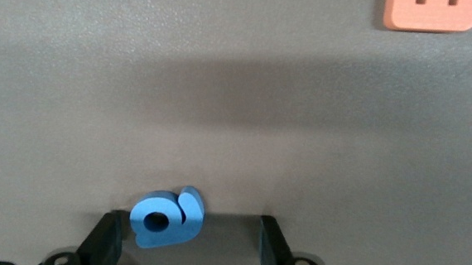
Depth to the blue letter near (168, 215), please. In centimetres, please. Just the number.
14.4
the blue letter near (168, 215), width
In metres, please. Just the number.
0.024
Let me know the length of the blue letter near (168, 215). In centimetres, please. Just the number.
3.5
